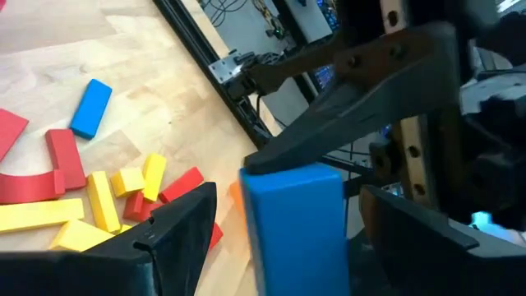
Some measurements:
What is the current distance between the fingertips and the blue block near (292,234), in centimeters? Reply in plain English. The Euclidean distance from the gripper fingertips to the blue block near (292,234) is 2.8 centimeters.
